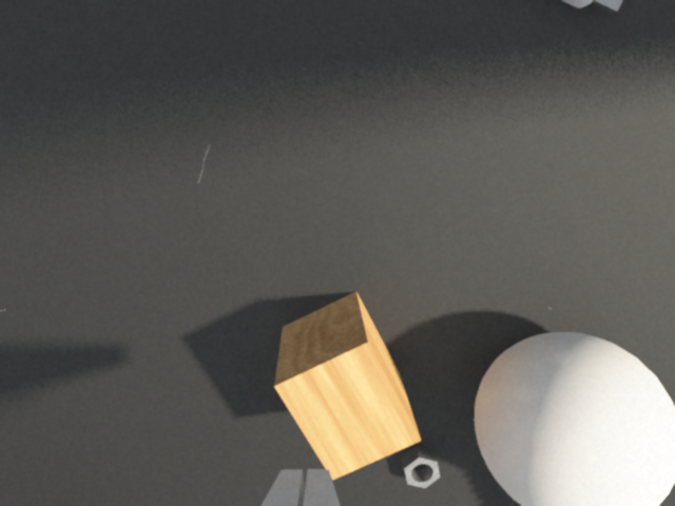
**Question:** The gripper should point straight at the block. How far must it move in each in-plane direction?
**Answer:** I'd say 0.8 cm right and 0.1 cm up.

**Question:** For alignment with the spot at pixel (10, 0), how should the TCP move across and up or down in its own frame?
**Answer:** Move the gripper 8.9 cm left and 10.6 cm up.

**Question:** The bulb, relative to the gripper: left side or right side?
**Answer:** Hmm, right.

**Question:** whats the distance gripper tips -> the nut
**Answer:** It's 10.1 cm.

